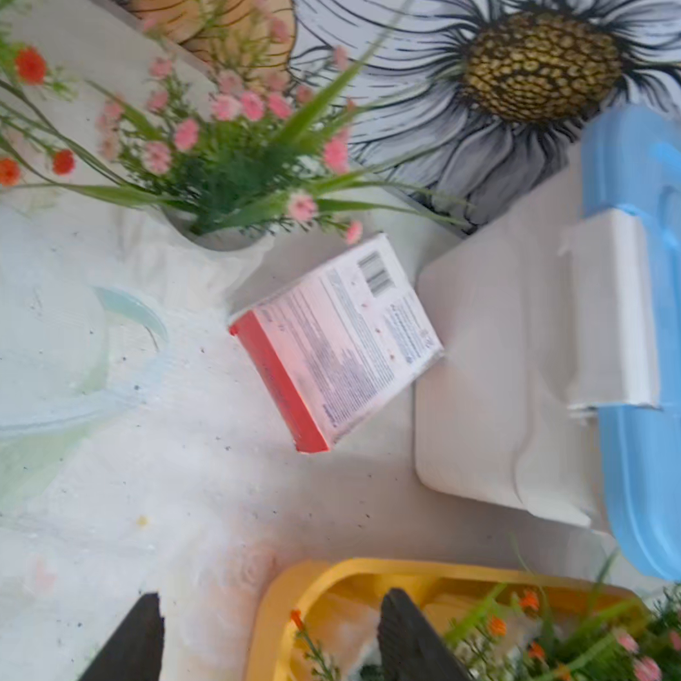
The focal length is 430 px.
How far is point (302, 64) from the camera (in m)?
0.345
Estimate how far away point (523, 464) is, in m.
0.263
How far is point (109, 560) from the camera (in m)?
0.261
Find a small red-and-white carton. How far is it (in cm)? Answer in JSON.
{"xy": [340, 340], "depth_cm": 30.3}
